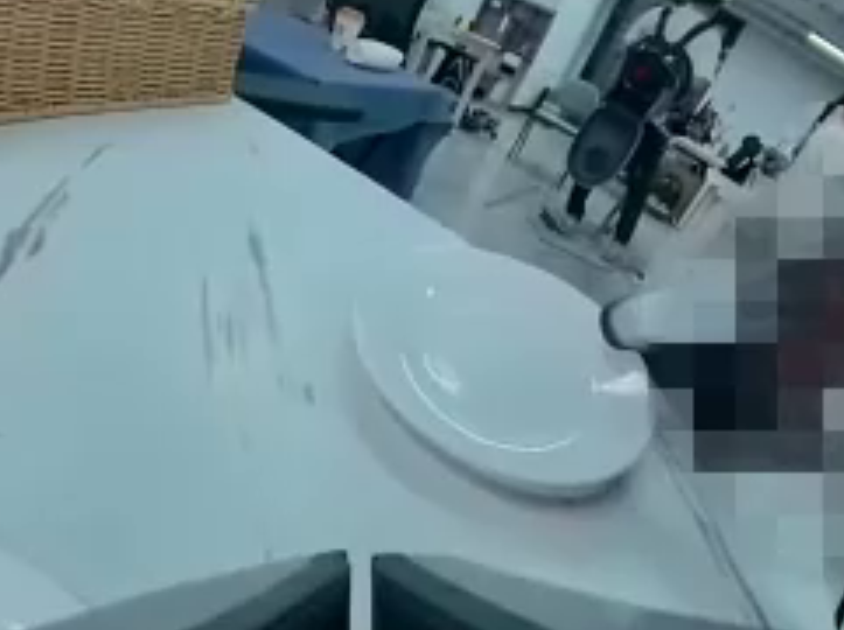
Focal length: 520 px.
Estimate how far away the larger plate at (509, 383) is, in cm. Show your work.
Real span ≈ 16.7 cm
Edge pixels: (377, 277), (632, 468)
Span in the image = √((632 − 377)² + (468 − 277)²) = 319 px
Distance = focal length × real span ÷ span in the image = 520 × 16.7 ÷ 319 = 27.2 cm
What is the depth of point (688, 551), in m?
0.206
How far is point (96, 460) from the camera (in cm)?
15.4
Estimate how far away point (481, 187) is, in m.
3.056
